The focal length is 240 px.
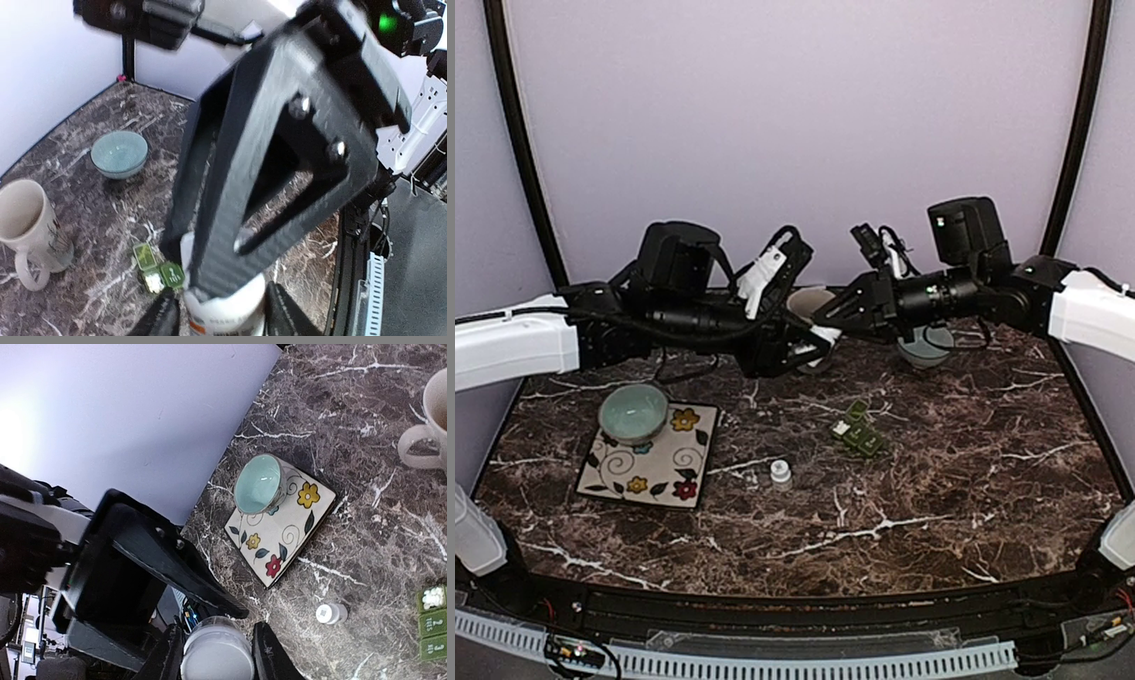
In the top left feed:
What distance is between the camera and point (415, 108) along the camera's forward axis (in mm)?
305

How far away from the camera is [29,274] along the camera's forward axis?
7.71 inches

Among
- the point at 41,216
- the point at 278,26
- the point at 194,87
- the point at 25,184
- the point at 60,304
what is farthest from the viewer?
the point at 194,87

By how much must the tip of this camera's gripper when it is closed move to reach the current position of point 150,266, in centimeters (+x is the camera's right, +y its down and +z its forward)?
(-10.1, 9.0, 23.6)

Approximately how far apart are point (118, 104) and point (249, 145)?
63.8 centimetres

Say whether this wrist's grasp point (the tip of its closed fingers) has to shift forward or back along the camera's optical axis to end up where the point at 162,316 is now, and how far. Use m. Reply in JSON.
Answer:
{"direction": "back", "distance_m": 0.021}

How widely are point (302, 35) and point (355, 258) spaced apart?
479 millimetres

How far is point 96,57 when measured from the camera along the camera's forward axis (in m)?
0.581

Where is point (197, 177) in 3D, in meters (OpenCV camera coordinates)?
(-0.009, 0.003, 0.107)

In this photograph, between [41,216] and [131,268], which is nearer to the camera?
[41,216]

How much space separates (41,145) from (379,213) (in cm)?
82.2

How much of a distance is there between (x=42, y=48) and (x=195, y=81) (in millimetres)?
445

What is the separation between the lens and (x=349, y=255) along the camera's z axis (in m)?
0.409

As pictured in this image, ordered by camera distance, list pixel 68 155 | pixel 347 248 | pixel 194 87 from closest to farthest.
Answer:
pixel 347 248 < pixel 68 155 < pixel 194 87

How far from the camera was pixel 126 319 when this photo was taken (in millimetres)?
283

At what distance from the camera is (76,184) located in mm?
418

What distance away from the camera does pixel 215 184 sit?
0.069 m

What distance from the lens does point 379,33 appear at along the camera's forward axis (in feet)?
0.414

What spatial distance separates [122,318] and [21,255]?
0.553 ft

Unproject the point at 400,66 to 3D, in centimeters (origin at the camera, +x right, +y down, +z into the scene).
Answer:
(46.1, -25.9, 44.3)

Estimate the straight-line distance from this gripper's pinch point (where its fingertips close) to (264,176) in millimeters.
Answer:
63

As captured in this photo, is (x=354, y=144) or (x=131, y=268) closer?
(x=354, y=144)

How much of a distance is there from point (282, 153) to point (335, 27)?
7.3 cm

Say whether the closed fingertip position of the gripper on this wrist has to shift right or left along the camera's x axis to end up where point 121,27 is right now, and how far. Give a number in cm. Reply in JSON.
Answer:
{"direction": "left", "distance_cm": 4.5}

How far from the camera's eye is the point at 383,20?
0.117m

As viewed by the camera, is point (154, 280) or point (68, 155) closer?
point (154, 280)

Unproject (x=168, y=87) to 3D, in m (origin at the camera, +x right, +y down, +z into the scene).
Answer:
(-0.163, -0.266, 0.748)
